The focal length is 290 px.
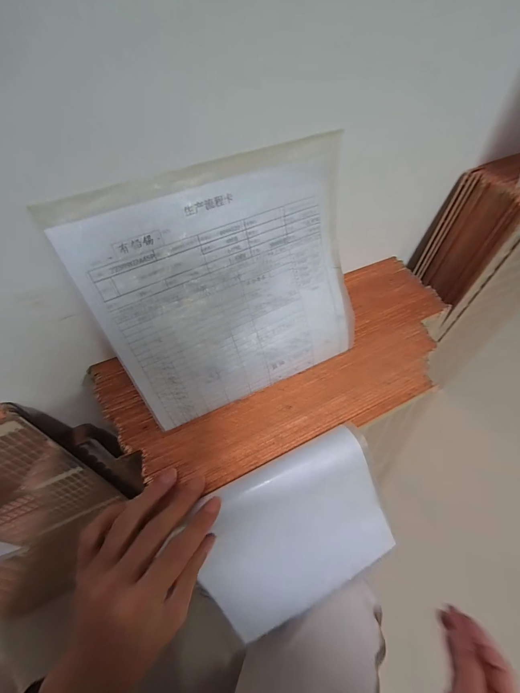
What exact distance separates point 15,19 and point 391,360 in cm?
49.8

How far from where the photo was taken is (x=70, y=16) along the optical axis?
1.035ft

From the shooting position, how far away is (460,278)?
391 millimetres

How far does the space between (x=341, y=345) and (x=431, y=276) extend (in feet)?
0.707

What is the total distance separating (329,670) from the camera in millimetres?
310

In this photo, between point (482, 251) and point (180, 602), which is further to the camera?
point (482, 251)

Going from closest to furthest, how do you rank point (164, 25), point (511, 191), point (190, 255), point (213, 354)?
point (190, 255), point (213, 354), point (511, 191), point (164, 25)

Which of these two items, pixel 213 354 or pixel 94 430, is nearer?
pixel 213 354

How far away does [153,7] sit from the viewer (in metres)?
0.367

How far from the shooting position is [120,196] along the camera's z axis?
0.185 metres

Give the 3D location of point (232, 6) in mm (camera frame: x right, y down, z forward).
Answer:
(-39, -484, 418)

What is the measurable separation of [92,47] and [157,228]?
12.97 inches

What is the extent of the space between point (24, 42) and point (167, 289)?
30.1 cm

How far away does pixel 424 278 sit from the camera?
1.428 feet

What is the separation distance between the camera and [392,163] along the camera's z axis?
600mm

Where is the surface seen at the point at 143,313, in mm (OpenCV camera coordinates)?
(-88, -25, 222)

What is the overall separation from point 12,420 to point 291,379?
0.282 meters

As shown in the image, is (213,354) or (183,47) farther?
(183,47)

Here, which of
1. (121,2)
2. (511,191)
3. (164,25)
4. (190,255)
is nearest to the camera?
(190,255)

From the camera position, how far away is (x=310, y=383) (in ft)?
1.020

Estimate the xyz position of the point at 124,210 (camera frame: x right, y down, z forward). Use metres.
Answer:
(-0.088, -0.088, 0.190)

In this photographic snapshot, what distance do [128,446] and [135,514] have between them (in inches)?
2.43

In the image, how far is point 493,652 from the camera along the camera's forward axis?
29.5 cm
